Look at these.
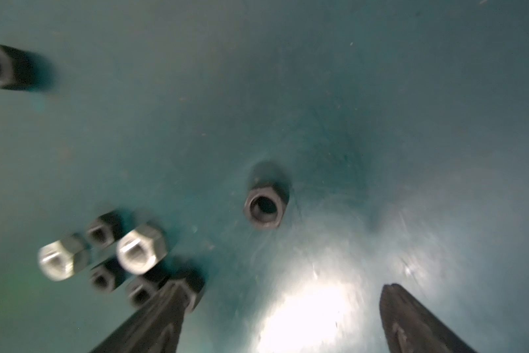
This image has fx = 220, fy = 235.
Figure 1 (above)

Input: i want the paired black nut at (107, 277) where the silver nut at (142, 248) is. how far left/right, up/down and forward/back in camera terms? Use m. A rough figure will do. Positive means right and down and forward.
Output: (0.03, -0.02, -0.01)
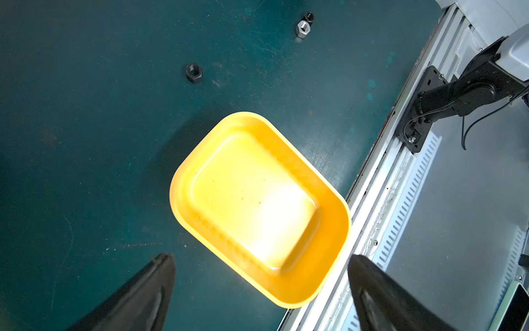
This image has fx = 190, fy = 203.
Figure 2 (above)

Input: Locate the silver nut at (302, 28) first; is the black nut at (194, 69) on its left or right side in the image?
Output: left
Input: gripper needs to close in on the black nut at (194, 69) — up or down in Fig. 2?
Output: up
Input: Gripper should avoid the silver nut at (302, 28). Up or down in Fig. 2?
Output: down
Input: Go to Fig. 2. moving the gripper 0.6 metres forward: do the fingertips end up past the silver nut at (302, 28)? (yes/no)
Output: yes
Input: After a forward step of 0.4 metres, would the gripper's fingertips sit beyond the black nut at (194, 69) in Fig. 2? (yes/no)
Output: yes
